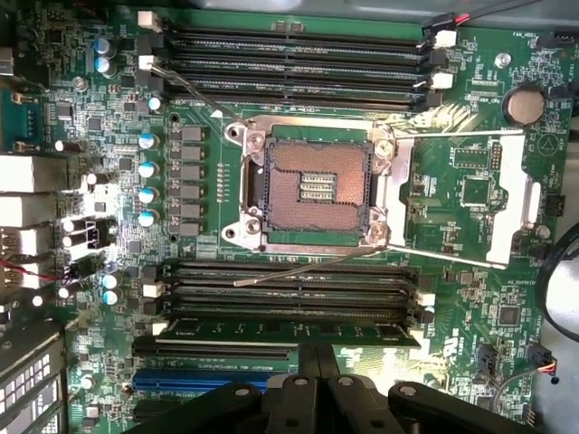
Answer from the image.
(1) How far should the jaws open to grab the open CPU socket at column 312, row 185?
A. 86 mm
B. 277 mm
C. 48 mm
D. 154 mm
Solution: A
(2) Depth of the ram at column 289, row 332 from the viewer?
A. 191 mm
B. 82 mm
C. 54 mm
D. 125 mm
Solution: A
(3) Along the viewing direction, how far away is the open CPU socket at column 312, row 185?
A. 379 mm
B. 200 mm
Solution: B
